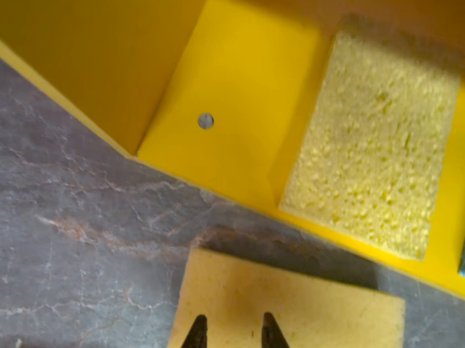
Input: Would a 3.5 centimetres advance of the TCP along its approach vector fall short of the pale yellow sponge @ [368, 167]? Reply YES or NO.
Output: YES
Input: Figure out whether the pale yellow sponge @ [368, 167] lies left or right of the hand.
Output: right
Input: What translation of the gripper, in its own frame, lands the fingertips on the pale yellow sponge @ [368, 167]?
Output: right by 7.1 centimetres, up by 4.5 centimetres and forward by 5.4 centimetres
